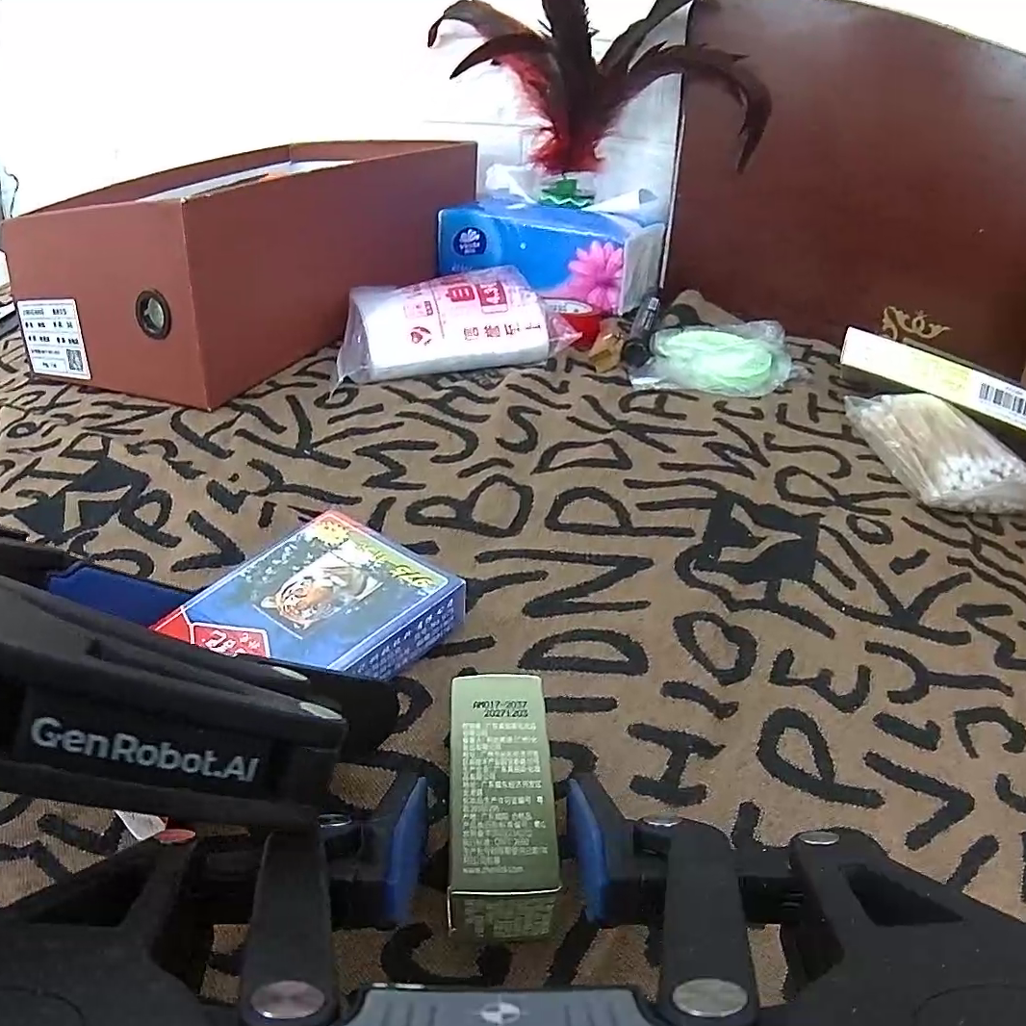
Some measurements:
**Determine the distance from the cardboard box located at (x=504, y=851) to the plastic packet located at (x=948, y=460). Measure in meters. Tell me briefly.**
roughly 0.268 m

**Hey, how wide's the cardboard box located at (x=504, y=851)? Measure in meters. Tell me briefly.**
Probably around 0.020 m.

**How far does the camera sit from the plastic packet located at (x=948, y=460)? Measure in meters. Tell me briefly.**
Approximately 0.269 m.

